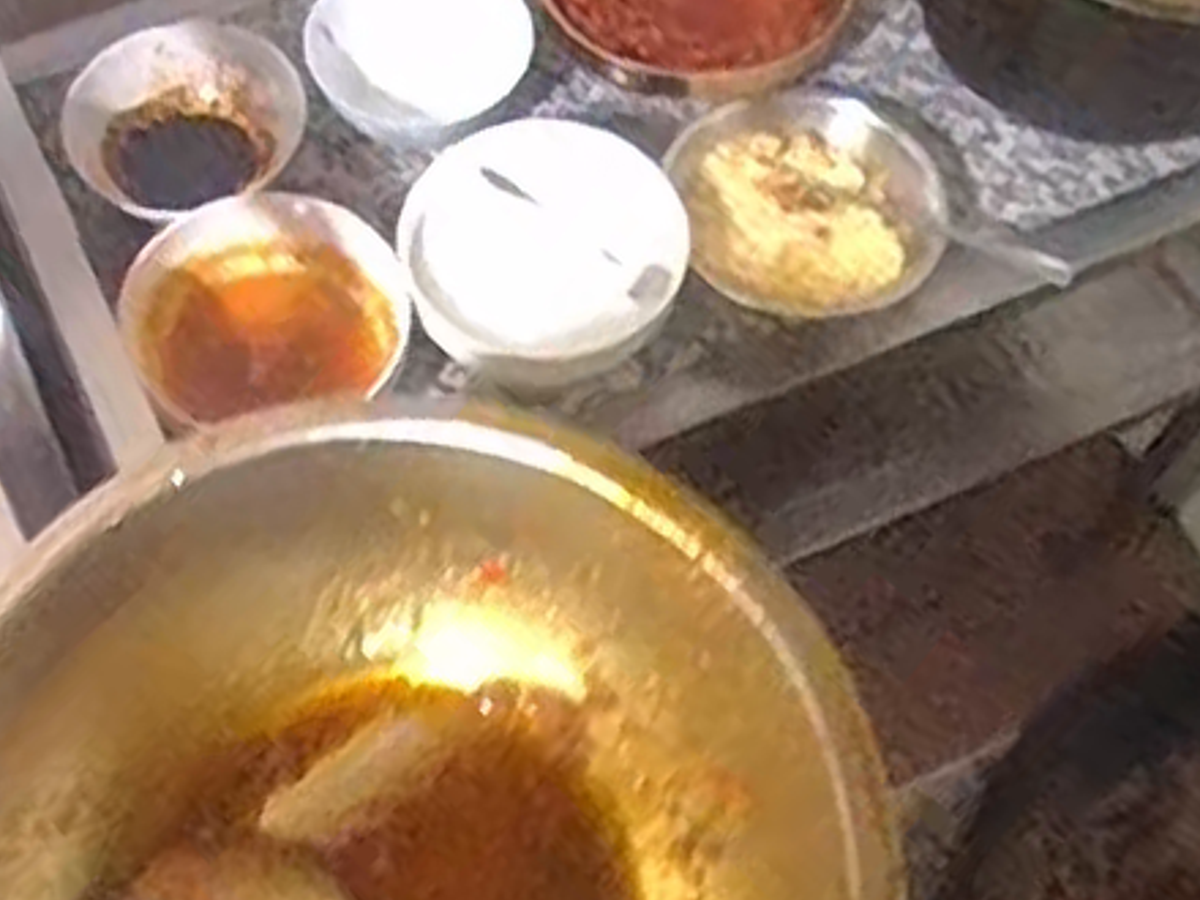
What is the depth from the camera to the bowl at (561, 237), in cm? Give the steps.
Opposite edges: (395, 247), (691, 247)
Physical span across the view: about 15.3 cm
Span in pixels = 691 - 395 = 296 px
Focal length: about 1670 px
Distance from the camera = focal length * physical span / span in pixels = 1670 * 15.3 / 296 = 86.3 cm
